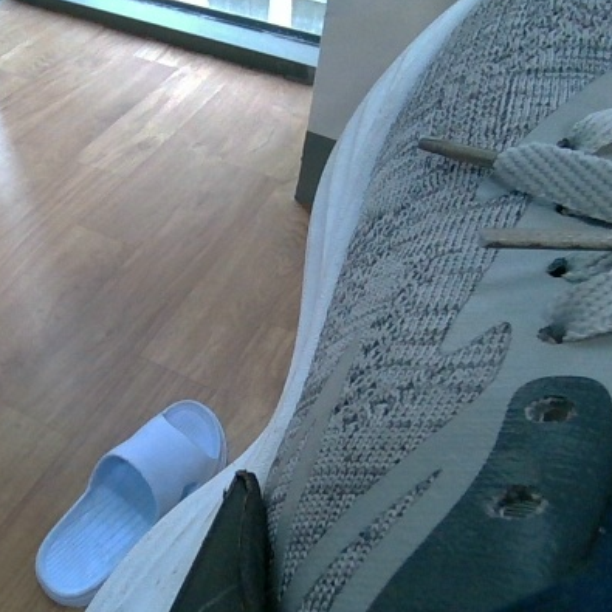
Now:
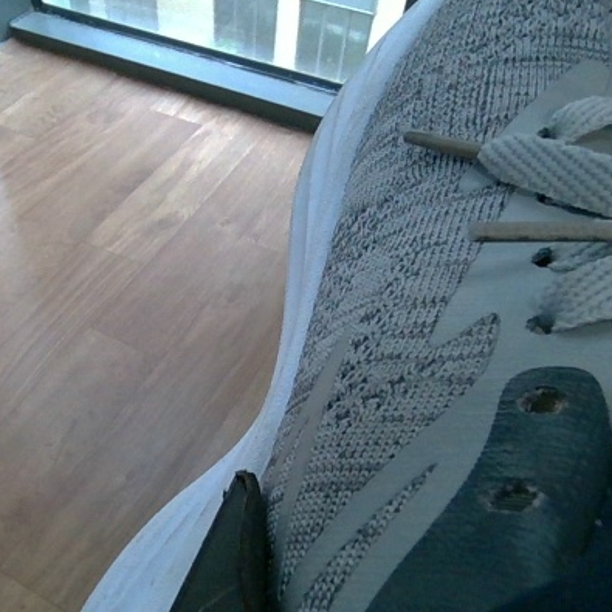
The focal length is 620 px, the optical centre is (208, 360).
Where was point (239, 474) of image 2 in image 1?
on the gripper
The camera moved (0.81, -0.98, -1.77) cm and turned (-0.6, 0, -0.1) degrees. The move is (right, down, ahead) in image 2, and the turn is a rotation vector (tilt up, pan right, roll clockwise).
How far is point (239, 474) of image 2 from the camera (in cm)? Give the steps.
In image 1: it moves with the camera, so can't triangulate
Estimated depth ≈ 9.8 cm
